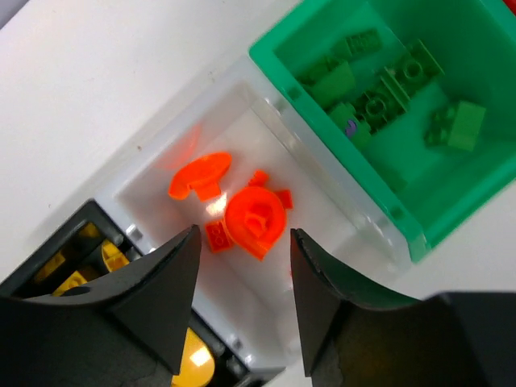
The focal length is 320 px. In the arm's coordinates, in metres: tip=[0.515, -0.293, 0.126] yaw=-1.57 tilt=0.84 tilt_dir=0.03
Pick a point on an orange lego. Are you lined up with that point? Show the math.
Orange lego: pixel (201, 175)
Spot straight below the gripper: (254, 214)
Offset right in the image ≈ -0.037 m
Offset up in the image ≈ 0.028 m
Image right, in the arm's axes = (cos(yaw), sin(yaw)) = (cos(-1.57), sin(-1.57)) = (0.001, -1.000)
Image up, in the arm's axes = (-sin(yaw), cos(yaw)) = (1.000, 0.001)
Move = offset right × image right + offset up × image up = -0.037 × (0.001, -1.000) + 0.028 × (1.000, 0.001) = (0.028, 0.037) m
Target = tip + move = (0.515, -0.293) + (0.028, 0.037) = (0.543, -0.256) m
Length of the move = √(0.028² + 0.037²) = 0.046 m
Lined up (within 0.02 m)? 0.046 ≥ 0.02, so no
